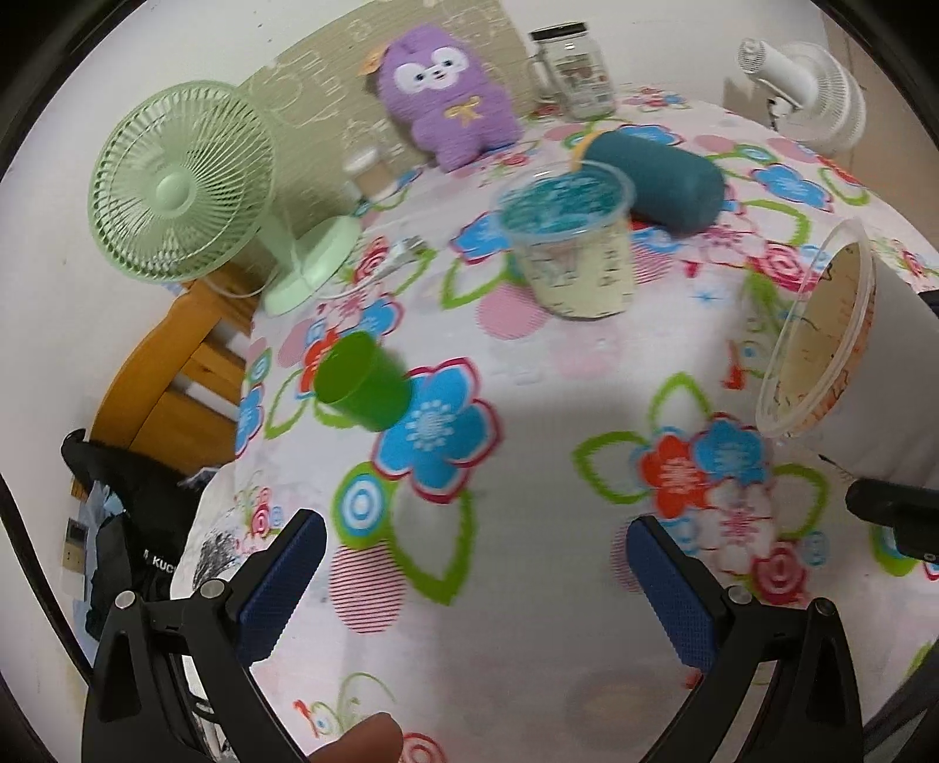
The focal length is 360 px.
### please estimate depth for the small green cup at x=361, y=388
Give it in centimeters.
20.1 cm

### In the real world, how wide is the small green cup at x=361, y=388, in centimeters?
4.7 cm

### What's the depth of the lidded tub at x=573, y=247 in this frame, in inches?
6.0 in

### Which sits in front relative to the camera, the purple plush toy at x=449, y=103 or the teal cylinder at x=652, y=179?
The teal cylinder

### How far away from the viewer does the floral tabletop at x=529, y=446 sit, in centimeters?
18.7 cm

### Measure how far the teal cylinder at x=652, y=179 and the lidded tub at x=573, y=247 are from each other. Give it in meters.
0.106 m

